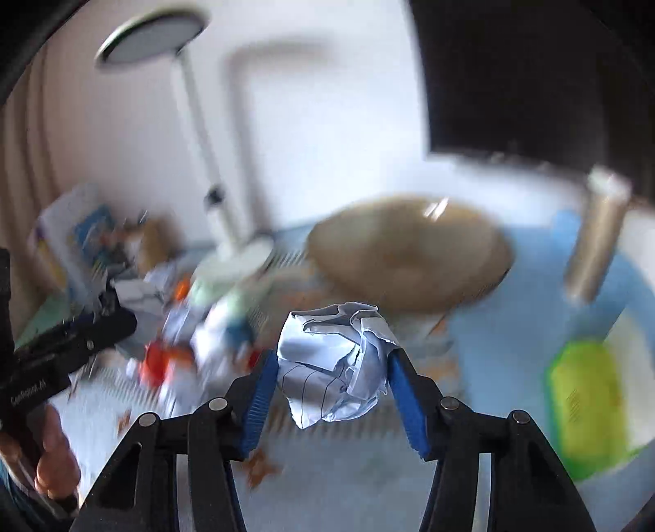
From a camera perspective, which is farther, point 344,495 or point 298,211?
point 298,211

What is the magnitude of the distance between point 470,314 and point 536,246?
257 mm

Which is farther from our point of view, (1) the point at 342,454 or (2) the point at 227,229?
(2) the point at 227,229

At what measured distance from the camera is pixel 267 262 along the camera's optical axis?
1.402ft

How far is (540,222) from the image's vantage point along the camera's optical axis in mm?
410

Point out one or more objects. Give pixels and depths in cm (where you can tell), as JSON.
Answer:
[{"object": "patterned mat", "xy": [348, 483], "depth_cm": 15.6}, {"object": "gold bowl", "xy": [409, 254], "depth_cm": 37.2}, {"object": "metal cylinder", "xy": [594, 237]}, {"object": "green packet", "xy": [586, 405]}, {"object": "crumpled pale-blue paper ball", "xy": [340, 368], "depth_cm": 11.8}]

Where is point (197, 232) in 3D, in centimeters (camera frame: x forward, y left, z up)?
(55.1, 33.4, 13.2)

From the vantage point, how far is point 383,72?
1.037 ft

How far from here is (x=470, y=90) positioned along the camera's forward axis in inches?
8.67

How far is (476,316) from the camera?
0.885 feet

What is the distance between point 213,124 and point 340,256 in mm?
375

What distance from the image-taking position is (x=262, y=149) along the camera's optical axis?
427 millimetres

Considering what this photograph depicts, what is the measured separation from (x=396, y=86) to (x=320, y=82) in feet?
0.44

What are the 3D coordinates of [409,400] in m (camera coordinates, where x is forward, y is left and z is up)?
(0.083, -0.029, -0.043)

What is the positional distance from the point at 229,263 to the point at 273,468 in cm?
36.2

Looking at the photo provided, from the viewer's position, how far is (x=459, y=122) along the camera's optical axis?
253 millimetres

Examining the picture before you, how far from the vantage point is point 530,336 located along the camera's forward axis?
0.743ft

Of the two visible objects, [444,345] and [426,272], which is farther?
[426,272]
